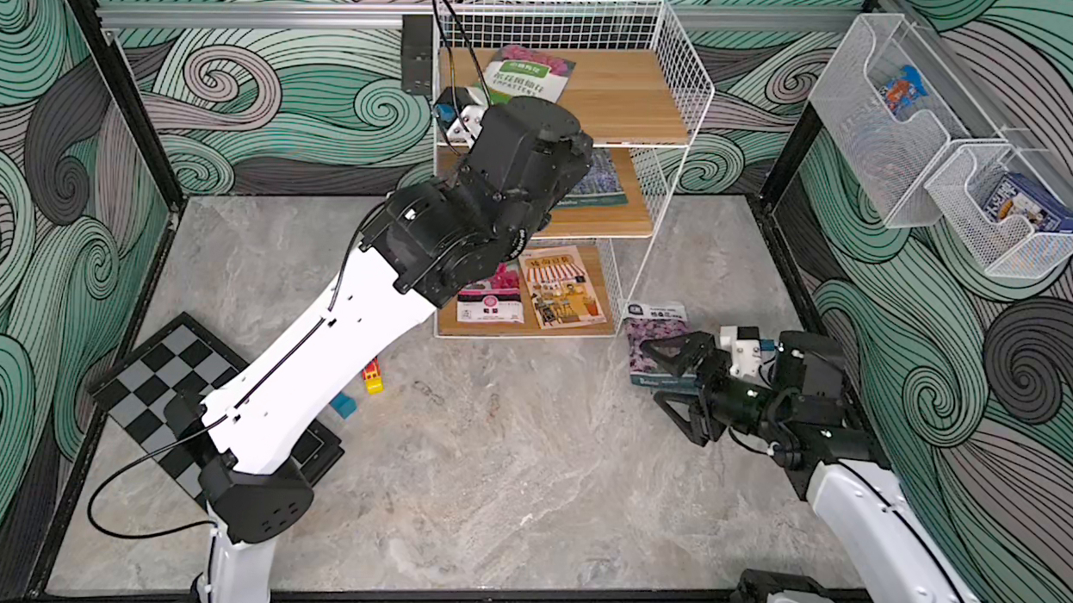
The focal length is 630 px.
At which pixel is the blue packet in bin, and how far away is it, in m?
(1013, 195), 0.681 m
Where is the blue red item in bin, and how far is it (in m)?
(904, 90), 0.844 m
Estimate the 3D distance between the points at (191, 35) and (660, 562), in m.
1.045
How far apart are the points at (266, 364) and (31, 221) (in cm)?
60.6
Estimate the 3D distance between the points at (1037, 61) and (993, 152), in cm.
10.8
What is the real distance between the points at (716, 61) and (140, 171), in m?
1.047
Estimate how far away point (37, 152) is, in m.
0.869
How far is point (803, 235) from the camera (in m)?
1.178
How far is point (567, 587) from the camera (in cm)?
79.5
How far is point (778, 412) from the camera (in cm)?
64.8
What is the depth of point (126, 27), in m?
1.005
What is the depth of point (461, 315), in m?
1.040
